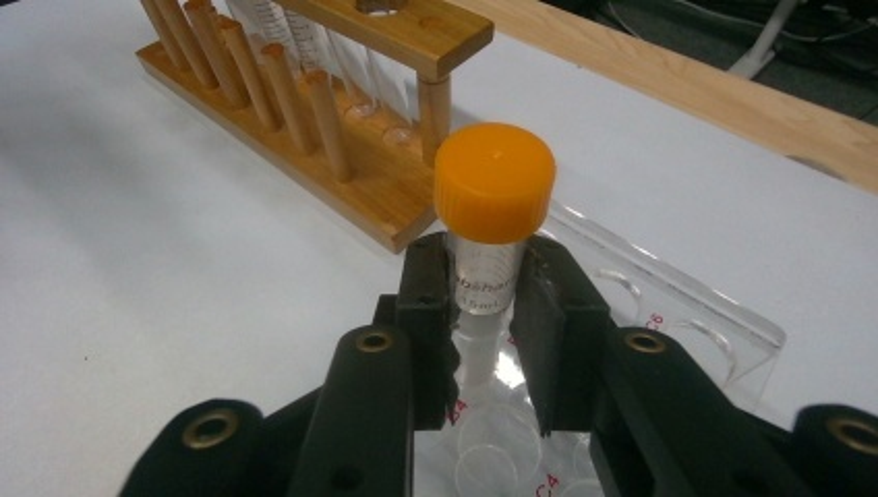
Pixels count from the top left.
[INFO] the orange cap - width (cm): 1.6
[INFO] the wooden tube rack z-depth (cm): 16.7
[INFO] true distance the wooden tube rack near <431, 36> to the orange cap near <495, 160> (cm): 12.4
